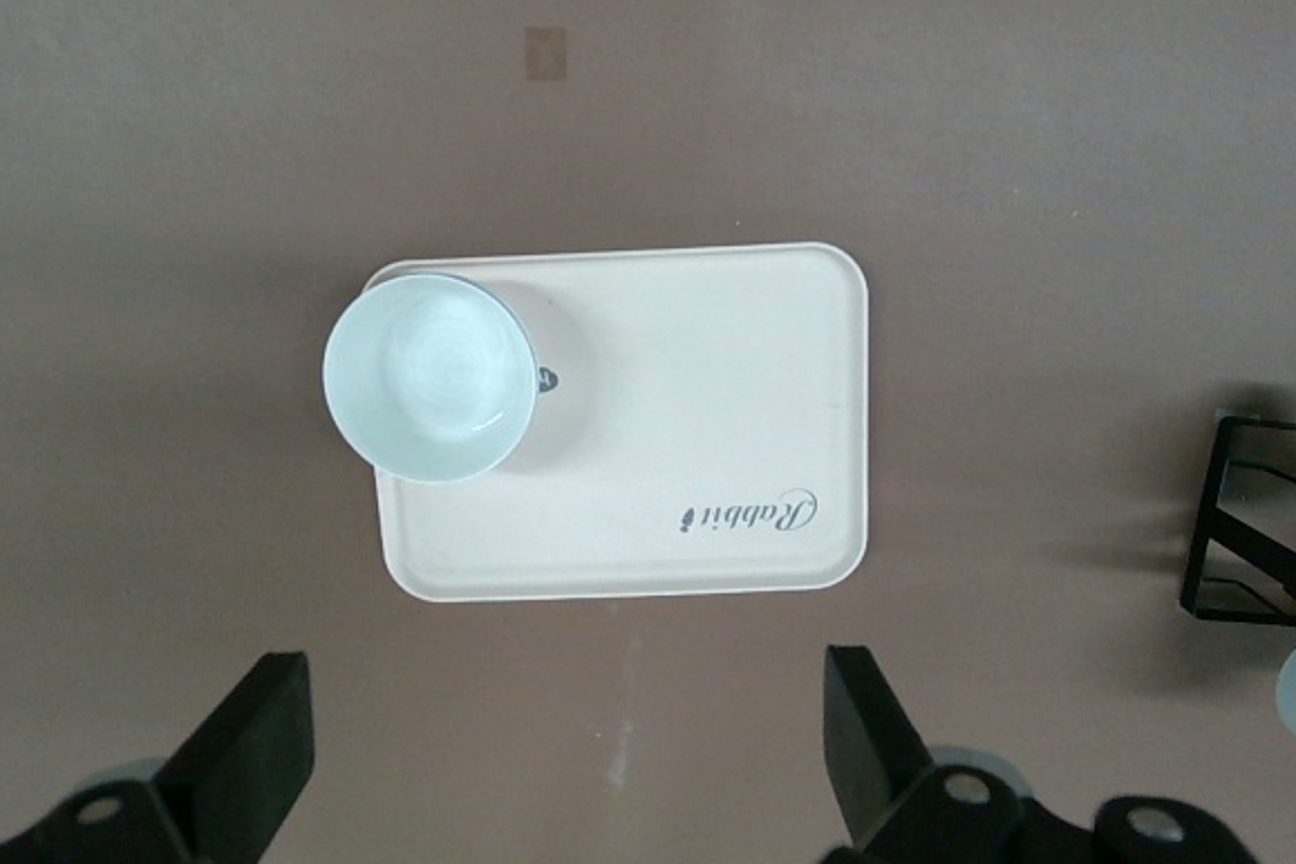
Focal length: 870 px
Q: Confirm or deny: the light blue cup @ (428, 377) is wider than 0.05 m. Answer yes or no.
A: yes
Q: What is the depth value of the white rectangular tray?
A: 0.539 m
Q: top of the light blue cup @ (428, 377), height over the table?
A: 0.055 m
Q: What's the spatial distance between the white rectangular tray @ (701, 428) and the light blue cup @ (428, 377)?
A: 0.169 m
